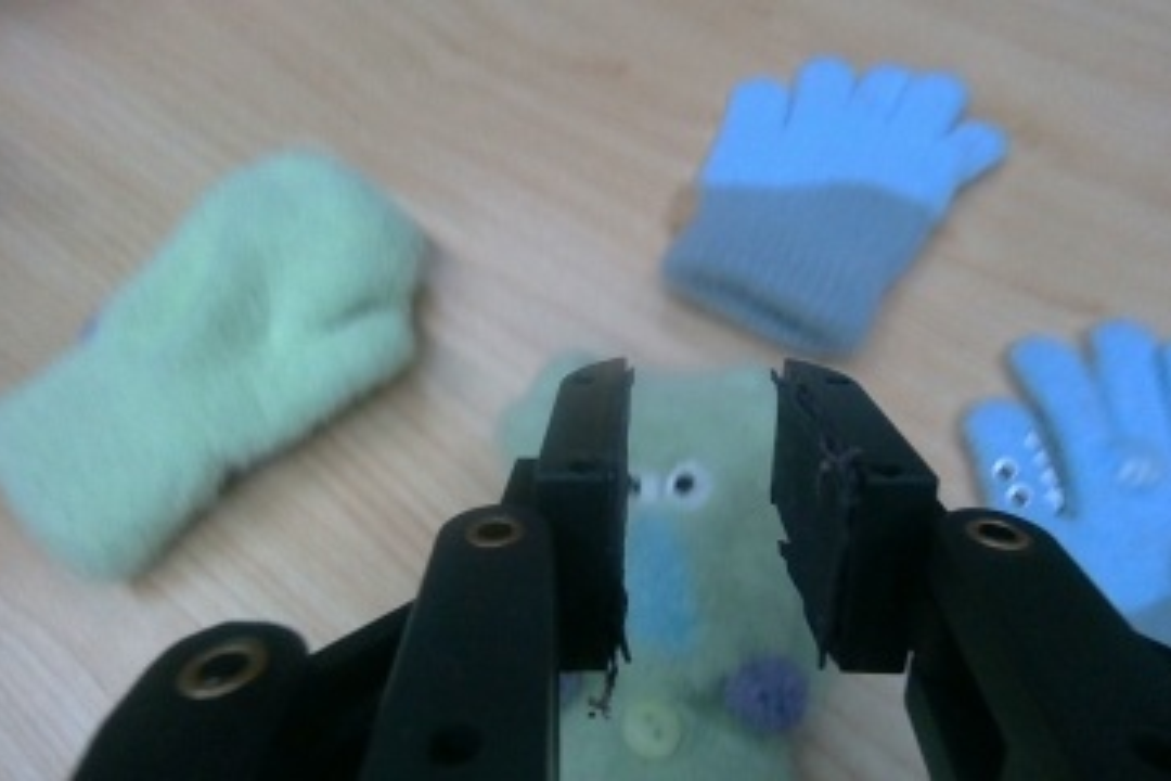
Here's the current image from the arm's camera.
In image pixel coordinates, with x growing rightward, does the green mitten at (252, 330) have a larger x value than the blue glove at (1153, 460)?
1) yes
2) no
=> 2
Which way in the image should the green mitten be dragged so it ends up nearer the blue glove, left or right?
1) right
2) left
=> 1
